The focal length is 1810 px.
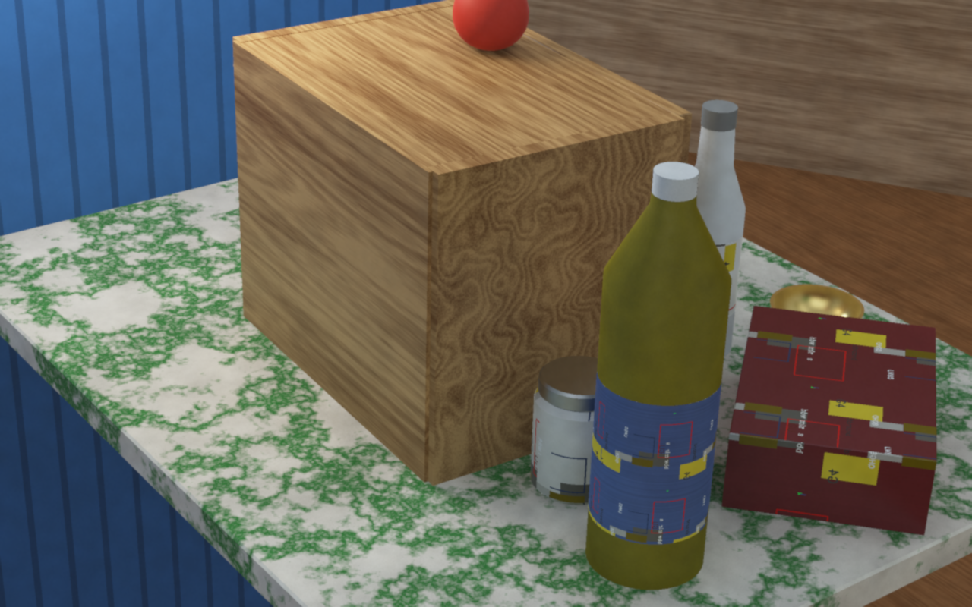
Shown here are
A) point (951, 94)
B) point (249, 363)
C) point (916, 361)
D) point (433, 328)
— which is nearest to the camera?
point (433, 328)

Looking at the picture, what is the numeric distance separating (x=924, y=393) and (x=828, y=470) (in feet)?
0.41

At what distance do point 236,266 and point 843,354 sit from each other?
60.4cm

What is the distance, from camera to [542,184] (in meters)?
1.36

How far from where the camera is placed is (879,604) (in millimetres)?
2562

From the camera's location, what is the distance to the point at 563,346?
1.44m

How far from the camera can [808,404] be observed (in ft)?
4.64

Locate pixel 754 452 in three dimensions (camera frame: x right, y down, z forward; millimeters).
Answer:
(205, 114, 1378)

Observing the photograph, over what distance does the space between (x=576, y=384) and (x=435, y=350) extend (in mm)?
110

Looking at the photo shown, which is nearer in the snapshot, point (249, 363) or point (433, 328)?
point (433, 328)

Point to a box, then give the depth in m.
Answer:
(834, 421), 1.394 m

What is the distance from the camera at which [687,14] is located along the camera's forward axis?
12.766 ft

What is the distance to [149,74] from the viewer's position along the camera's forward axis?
1.83 meters

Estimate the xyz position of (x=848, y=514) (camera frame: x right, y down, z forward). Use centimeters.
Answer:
(27.8, 16.1, 138.4)

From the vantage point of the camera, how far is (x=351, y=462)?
4.752 ft

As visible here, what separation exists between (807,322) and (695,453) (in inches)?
12.43

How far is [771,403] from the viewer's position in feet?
4.65

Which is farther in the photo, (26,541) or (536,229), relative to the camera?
(26,541)
